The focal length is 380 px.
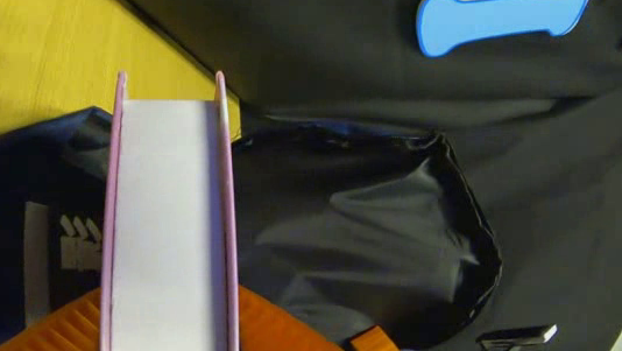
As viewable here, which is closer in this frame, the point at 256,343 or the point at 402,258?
the point at 256,343

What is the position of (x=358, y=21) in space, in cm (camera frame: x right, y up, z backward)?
(6.5, 19.2, -39.4)

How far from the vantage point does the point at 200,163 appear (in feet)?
0.389

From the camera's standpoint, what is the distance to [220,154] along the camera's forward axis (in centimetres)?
12.1

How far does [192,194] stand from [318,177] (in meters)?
0.168

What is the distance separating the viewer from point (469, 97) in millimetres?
631

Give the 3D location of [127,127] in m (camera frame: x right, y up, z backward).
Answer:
(-0.062, 0.018, -0.114)

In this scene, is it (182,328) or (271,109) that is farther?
(271,109)

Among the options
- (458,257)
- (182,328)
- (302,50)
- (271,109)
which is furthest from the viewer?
(271,109)

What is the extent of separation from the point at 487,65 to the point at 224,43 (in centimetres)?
39.9

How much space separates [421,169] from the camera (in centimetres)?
26.5

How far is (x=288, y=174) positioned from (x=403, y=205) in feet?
0.299

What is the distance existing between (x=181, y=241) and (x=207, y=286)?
1.8cm

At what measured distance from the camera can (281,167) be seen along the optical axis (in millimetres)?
281

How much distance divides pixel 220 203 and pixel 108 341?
60 mm

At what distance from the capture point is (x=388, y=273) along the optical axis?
0.877 ft

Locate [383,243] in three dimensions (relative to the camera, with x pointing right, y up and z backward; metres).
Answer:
(0.056, -0.056, -0.271)

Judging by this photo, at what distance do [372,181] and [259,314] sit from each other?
0.165 meters

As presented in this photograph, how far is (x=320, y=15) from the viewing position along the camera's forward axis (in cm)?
37.9

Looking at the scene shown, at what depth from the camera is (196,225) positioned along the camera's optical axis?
0.363ft

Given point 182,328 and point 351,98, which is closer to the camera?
point 182,328

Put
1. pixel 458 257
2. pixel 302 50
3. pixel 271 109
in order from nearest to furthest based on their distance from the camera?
1. pixel 458 257
2. pixel 302 50
3. pixel 271 109

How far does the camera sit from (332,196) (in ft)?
0.891
